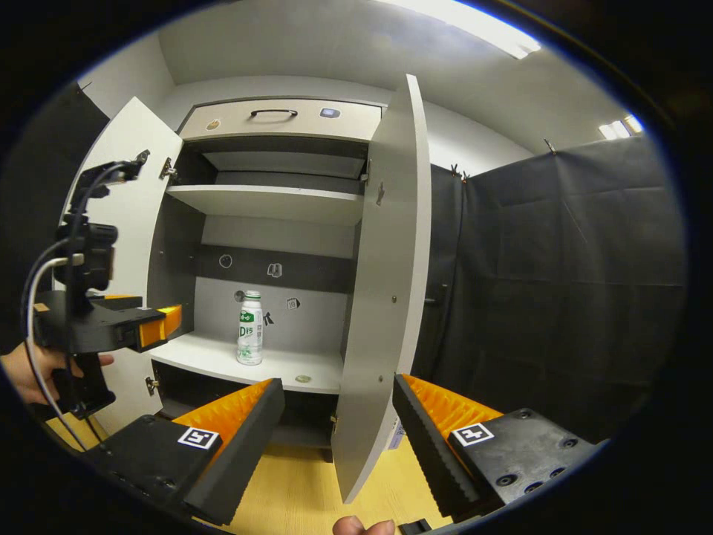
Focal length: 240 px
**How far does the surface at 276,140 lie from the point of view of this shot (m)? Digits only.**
0.469

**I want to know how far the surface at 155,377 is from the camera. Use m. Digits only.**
0.363

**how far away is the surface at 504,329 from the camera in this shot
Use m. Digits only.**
0.866

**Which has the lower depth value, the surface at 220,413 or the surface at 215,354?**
surface at 220,413

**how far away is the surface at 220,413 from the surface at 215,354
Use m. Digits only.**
0.530

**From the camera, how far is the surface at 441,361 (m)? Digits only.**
1.157

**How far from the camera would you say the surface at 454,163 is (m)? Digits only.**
1.330

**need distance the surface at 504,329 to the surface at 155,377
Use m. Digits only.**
1.247

